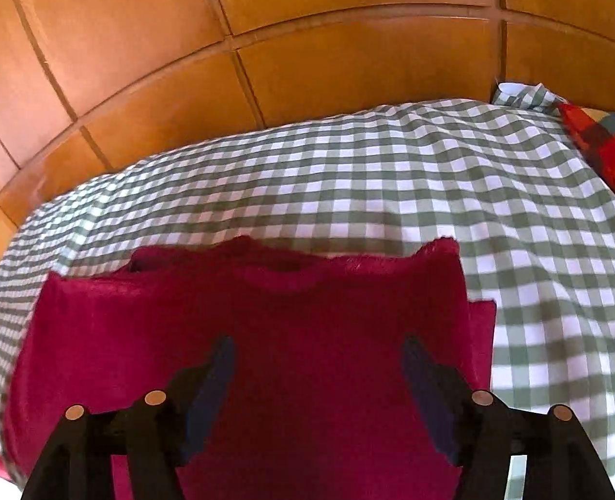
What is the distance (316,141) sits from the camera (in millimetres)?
327

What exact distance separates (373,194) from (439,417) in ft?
0.672

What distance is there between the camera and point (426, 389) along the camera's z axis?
86 millimetres

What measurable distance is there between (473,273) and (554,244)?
0.079 metres

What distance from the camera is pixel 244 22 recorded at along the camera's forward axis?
1.035 feet

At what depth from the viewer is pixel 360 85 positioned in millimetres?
379

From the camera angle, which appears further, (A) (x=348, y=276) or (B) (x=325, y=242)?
(B) (x=325, y=242)

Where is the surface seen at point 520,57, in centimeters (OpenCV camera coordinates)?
(29.8, -28.2, 27.9)

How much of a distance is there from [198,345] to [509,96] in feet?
1.577

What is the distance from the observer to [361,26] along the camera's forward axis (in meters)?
0.307

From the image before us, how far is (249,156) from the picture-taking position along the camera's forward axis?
0.347 m

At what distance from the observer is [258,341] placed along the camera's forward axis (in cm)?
17.1

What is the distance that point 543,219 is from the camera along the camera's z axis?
0.189 m

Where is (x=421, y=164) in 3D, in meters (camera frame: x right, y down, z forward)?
(0.107, -0.083, 0.262)

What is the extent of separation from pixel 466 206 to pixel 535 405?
16.1 cm

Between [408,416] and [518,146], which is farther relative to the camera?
[518,146]

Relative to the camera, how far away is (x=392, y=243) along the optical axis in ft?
0.708

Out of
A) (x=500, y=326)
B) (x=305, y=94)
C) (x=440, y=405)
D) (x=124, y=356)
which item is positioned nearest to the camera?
(x=440, y=405)

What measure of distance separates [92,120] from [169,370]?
0.548 meters

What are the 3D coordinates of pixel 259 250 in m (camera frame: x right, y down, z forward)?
(-0.037, 0.000, 0.230)

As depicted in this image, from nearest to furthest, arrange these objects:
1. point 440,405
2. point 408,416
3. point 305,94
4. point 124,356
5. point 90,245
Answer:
1. point 440,405
2. point 408,416
3. point 124,356
4. point 90,245
5. point 305,94

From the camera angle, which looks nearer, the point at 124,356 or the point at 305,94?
the point at 124,356

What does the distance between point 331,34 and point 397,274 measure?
0.336 meters
